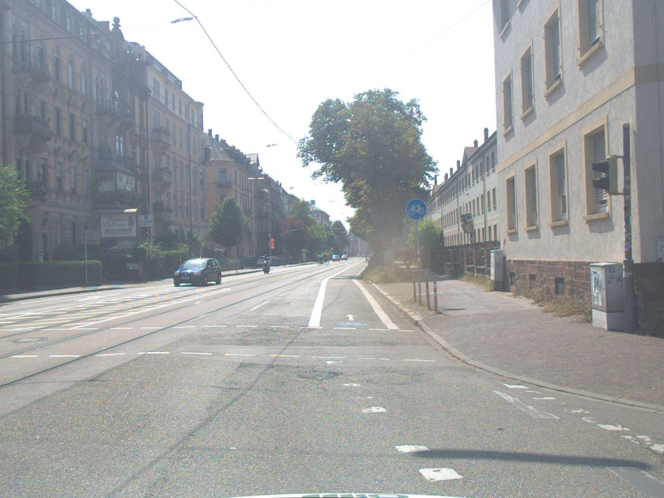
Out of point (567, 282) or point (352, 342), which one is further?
point (567, 282)

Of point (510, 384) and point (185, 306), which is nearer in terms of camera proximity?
point (510, 384)

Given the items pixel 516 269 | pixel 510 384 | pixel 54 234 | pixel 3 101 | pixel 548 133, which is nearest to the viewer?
pixel 510 384

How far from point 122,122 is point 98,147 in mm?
6913

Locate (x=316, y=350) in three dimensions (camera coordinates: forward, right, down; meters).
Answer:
(10.93, -0.26, 1.58)

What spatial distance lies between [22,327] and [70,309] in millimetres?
4926

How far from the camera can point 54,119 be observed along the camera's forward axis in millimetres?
46075

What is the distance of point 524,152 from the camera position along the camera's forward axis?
19.0m

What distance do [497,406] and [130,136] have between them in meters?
58.3

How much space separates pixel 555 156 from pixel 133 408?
1253 centimetres

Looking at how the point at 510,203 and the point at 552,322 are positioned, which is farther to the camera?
the point at 510,203

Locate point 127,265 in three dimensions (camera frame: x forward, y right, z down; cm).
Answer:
(4509, -1381, 108)

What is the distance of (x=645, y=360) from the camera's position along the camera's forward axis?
914 centimetres

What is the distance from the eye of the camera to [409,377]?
28.6 ft

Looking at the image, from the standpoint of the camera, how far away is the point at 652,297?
10869mm

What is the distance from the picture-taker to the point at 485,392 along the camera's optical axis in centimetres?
778

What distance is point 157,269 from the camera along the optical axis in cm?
4734

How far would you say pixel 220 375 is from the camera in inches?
342

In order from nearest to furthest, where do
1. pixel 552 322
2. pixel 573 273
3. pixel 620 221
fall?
pixel 620 221 < pixel 552 322 < pixel 573 273

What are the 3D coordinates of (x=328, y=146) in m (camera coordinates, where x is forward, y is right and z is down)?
(49.68, -0.26, -7.26)

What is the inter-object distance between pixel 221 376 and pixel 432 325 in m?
6.88

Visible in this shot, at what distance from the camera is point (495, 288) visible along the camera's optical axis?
73.6ft

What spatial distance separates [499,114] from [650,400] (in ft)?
53.3
